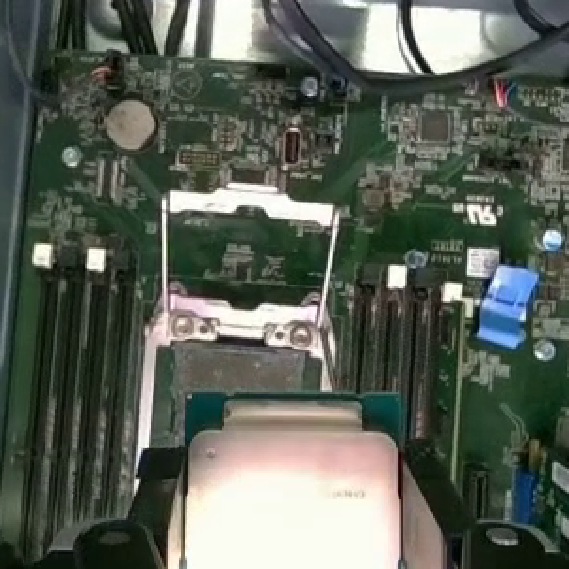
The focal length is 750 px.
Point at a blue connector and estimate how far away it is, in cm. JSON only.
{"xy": [513, 285], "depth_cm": 29.1}
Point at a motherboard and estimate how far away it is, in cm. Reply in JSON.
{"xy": [245, 225], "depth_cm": 30.1}
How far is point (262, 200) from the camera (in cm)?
30.2
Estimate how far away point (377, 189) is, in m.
0.300
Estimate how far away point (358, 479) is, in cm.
14.8
